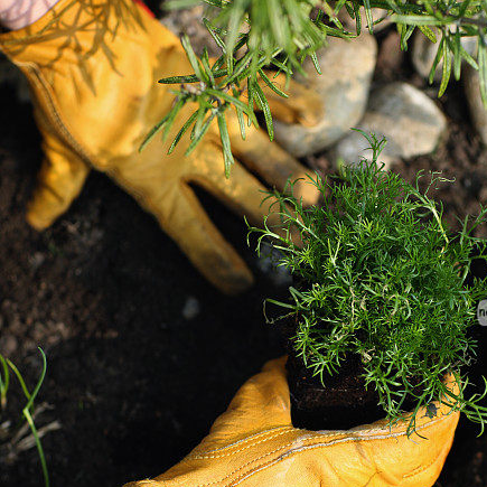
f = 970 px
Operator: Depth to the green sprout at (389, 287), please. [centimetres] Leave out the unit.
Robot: 47.3
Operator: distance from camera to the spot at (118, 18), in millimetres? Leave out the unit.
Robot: 573
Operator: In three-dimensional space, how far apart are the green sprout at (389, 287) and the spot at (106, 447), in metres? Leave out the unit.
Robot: 0.240
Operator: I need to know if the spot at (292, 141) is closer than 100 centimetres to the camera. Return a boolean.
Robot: True
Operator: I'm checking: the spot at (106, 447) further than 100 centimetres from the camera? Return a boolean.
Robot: False
